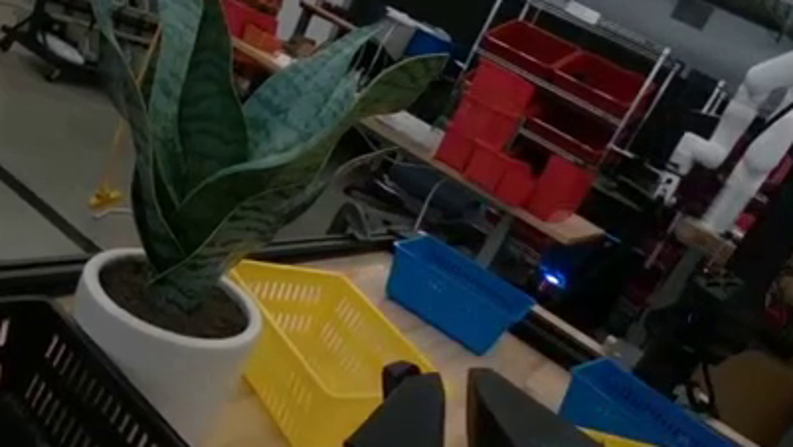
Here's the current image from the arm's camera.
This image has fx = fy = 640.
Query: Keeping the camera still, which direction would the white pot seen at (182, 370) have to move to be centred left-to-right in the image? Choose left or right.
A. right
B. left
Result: A
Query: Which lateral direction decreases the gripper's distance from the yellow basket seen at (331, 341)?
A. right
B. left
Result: B
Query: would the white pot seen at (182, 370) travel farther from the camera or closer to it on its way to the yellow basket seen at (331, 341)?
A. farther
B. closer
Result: A
